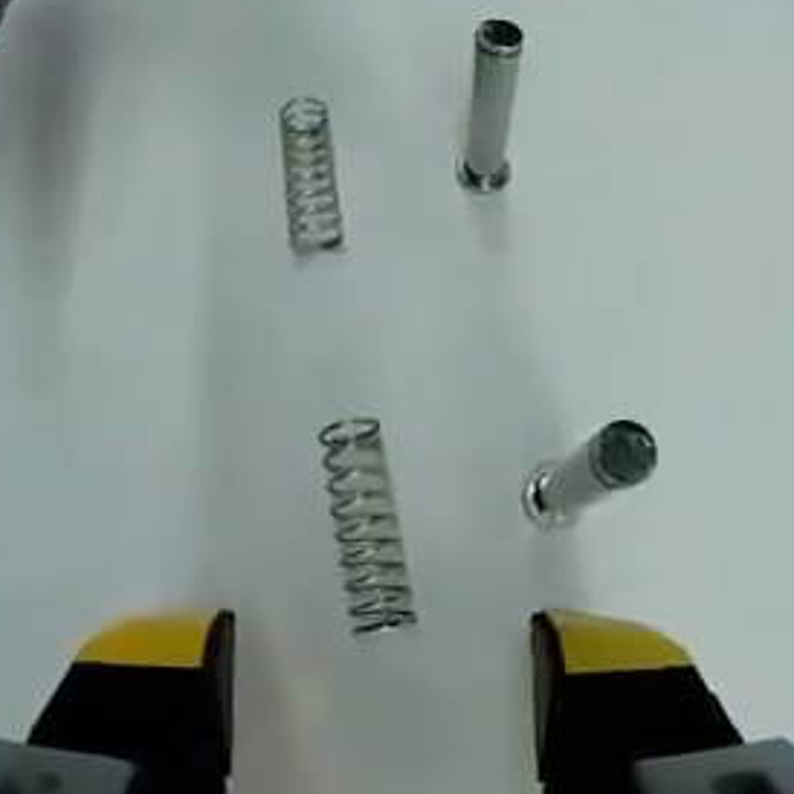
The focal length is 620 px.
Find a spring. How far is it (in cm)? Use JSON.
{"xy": [375, 575], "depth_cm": 14.6}
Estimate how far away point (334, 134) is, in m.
0.20
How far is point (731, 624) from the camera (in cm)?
13.2
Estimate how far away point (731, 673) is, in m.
0.13
